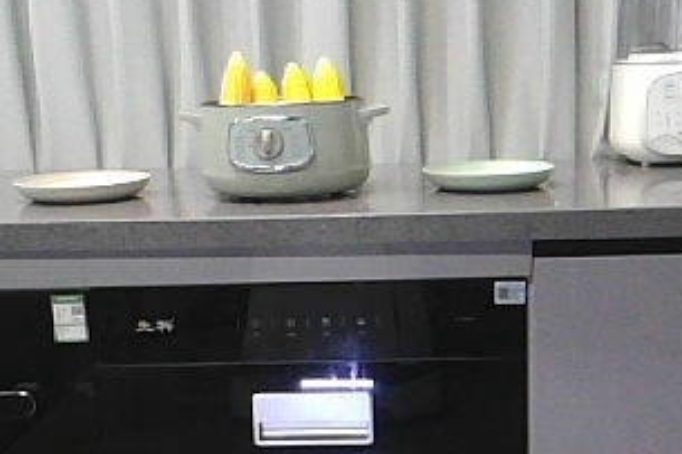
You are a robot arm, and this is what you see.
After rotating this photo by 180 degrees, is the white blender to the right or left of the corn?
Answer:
left
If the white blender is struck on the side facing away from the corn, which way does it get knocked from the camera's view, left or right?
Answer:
left
